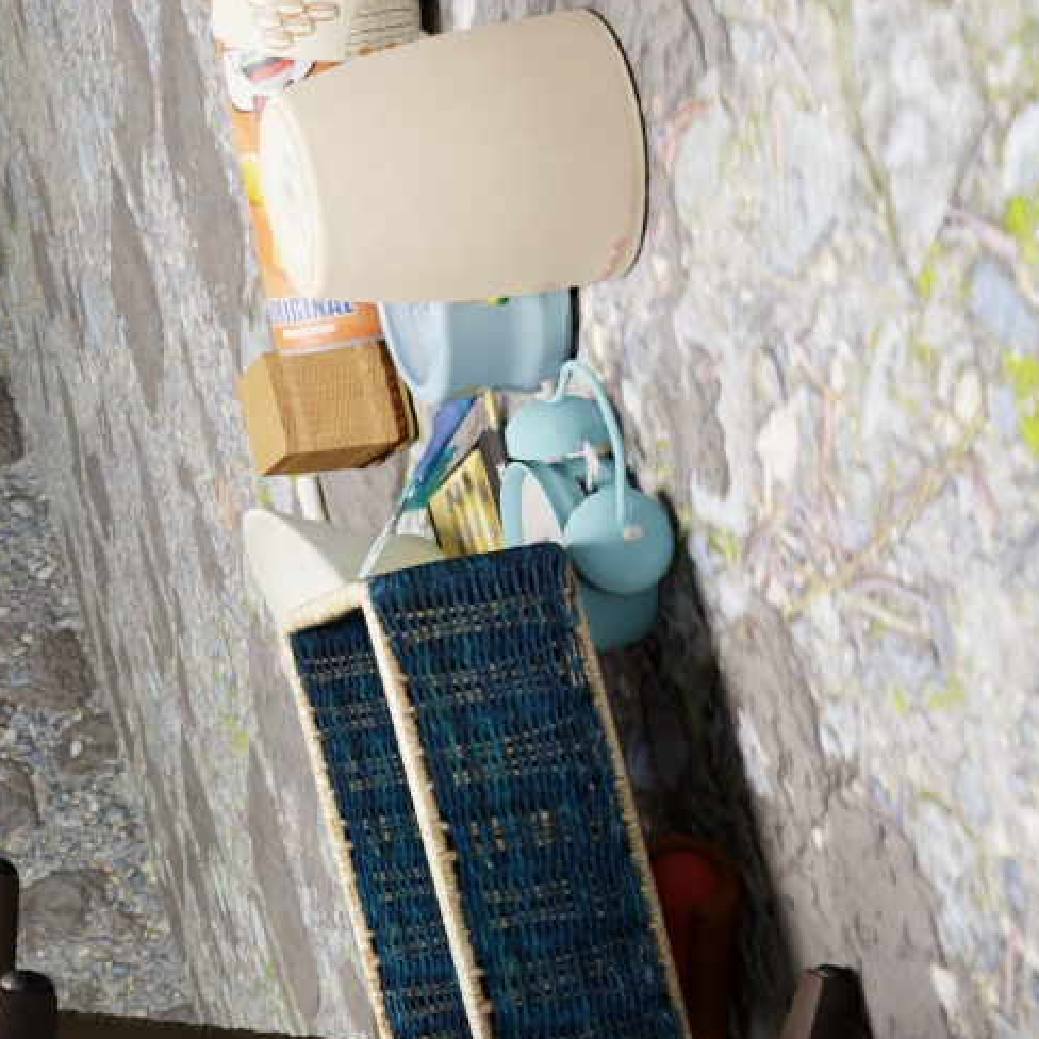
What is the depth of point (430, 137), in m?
0.580
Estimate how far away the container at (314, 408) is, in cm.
95.0
